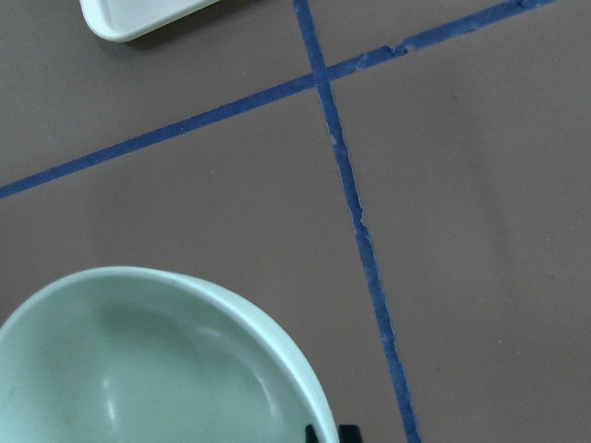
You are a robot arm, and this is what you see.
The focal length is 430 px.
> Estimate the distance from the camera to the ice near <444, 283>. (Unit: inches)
I can't tell, because I don't see any ice.
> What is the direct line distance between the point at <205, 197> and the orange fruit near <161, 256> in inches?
No orange fruit in view, so I can't say.
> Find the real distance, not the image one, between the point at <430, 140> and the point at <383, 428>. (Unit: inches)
approximately 7.9 in
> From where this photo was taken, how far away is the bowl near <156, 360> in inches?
approximately 7.7 in
